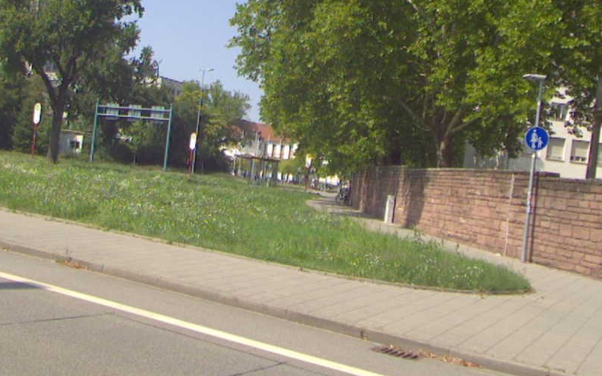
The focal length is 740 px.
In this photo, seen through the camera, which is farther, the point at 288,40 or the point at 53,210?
the point at 288,40

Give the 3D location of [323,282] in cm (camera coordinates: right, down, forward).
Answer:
(32, 138, 1134)

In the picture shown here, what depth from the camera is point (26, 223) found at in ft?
45.4

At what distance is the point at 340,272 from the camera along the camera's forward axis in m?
12.2

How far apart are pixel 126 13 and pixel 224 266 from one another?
94.3ft

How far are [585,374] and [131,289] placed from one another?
17.5ft

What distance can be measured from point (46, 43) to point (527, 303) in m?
31.1

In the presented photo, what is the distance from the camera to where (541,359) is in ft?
26.9

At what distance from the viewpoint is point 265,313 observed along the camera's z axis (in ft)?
30.2

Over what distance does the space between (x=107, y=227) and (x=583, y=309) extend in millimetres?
8506

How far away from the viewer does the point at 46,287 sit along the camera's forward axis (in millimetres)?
8600

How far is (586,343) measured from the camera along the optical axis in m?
9.47

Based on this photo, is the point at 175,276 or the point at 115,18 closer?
the point at 175,276

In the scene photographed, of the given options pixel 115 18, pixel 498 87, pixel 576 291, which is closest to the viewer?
pixel 576 291

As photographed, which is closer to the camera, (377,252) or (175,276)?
(175,276)

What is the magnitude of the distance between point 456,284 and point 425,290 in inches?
28.9

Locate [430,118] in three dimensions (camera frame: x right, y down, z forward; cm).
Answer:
(605, -317, 3612)

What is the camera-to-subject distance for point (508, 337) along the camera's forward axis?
9221 mm

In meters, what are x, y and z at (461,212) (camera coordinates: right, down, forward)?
(4.92, 0.71, 23.73)

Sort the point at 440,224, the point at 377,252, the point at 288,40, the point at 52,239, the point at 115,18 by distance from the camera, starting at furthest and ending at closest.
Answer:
the point at 115,18 → the point at 288,40 → the point at 440,224 → the point at 377,252 → the point at 52,239

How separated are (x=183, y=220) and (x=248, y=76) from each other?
2928cm

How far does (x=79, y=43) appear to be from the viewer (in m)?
37.0

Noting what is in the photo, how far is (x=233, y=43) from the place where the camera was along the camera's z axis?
1692 inches
